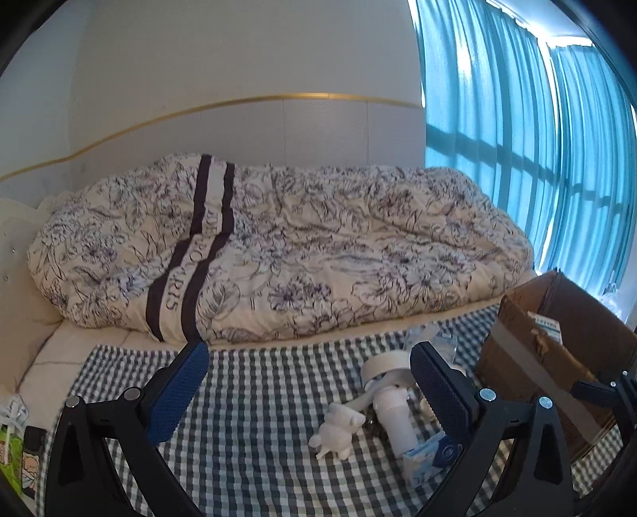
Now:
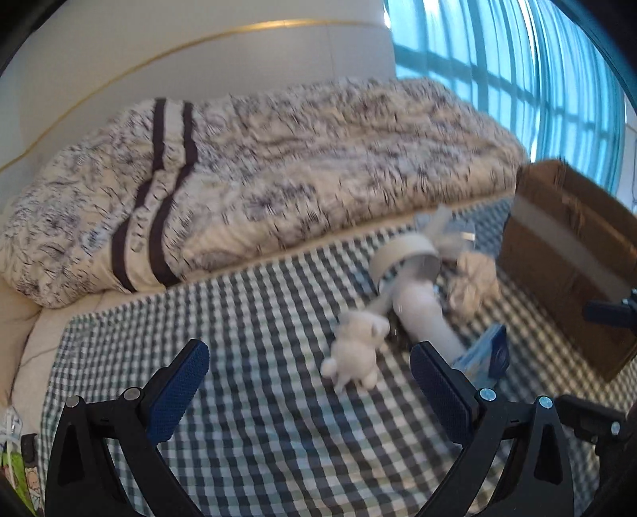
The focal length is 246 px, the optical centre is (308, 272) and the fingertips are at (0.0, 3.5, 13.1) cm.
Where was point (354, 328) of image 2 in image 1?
[338, 417]
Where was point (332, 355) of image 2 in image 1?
[318, 432]
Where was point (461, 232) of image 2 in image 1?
[446, 345]
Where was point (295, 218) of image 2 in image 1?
[310, 315]
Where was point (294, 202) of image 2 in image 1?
[312, 300]
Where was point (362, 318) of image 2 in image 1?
[345, 411]
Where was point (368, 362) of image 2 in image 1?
[344, 442]
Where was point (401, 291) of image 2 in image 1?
[380, 394]
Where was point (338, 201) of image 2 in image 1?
[348, 306]
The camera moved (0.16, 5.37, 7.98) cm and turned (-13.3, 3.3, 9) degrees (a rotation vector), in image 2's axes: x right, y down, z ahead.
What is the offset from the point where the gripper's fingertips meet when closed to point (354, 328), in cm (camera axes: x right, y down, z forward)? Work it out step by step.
Match in image 1: (338, 417)
Lens distortion: too large to triangulate
Estimated depth ≈ 20.2 cm
Right of the camera ≈ 3.9 cm
Down from the camera ≈ 4.7 cm
Offset = (right, down, depth) - fingertips = (3.9, 4.7, 20.2) - (0.0, 3.5, 13.1) = (3.9, 1.2, 7.1) cm
Would closing now pinch that exact spot? no
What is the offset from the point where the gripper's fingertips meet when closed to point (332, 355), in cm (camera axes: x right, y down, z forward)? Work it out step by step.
Match in image 1: (318, 432)
Lens distortion: too large to triangulate
Estimated depth ≈ 20.5 cm
Right of the camera ≈ 2.0 cm
Down from the camera ≈ 7.2 cm
Offset = (right, down, depth) - fingertips = (2.0, 7.2, 20.5) - (0.0, 3.5, 13.1) = (2.0, 3.7, 7.4) cm
Would closing now pinch that exact spot? no
